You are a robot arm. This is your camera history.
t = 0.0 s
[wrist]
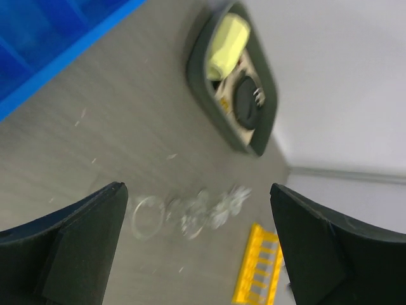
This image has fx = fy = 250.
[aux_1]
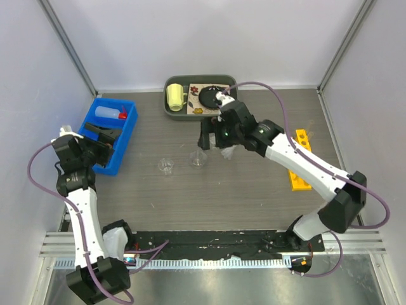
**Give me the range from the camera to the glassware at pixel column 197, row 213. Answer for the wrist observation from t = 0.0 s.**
54.7 cm

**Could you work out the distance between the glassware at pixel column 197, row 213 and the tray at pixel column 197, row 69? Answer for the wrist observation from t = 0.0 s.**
29.8 cm

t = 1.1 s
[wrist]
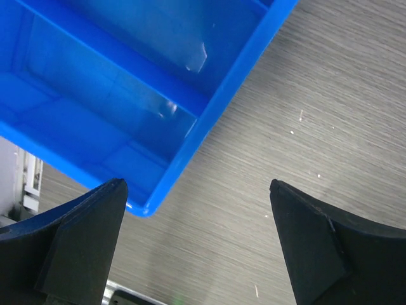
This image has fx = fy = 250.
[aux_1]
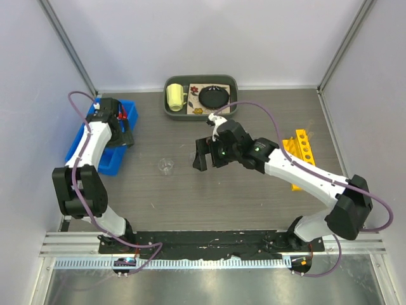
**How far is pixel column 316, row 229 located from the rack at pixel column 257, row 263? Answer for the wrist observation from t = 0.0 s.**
79.4 cm

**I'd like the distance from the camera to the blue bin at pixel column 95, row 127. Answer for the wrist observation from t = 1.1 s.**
24.5 cm

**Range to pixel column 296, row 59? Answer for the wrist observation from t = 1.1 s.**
21.3 cm

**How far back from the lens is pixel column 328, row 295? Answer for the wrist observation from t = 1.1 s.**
8.4 cm

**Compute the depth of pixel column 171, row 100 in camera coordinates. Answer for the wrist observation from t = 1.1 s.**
18.1 cm

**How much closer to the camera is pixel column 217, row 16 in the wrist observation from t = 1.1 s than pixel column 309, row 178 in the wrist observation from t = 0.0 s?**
84.8 cm

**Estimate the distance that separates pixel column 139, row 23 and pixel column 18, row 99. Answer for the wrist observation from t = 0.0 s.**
26.8 cm

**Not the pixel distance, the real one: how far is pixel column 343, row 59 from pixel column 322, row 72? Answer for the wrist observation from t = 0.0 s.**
5.9 cm

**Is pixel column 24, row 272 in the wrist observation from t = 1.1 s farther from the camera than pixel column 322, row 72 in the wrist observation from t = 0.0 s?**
No

